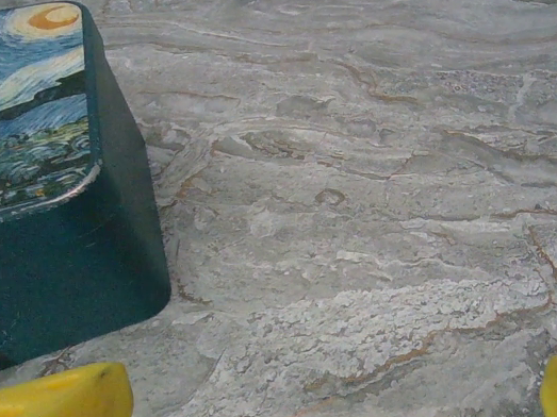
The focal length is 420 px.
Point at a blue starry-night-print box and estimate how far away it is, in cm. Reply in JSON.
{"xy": [79, 272], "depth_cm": 13.3}
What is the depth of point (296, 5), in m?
0.343
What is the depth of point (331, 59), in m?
0.291
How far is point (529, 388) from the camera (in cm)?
15.1
